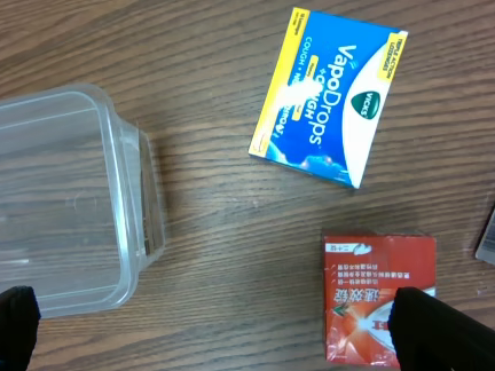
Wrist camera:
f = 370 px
(1) Could you tell me whether the blue lozenge box at [340, 52] would fit into a gap 0.04 meters wide? Reply YES or NO.
Solution: NO
(2) Report the point-to-point distance between the blue lozenge box at [340, 52] and the container at [22, 174].
Solution: approx. 0.29 meters
(3) how long the blue lozenge box at [340, 52] is?
Solution: approx. 0.11 meters
(4) Need to know the nearer one: the blue lozenge box at [340, 52] or the container.
Solution: the blue lozenge box
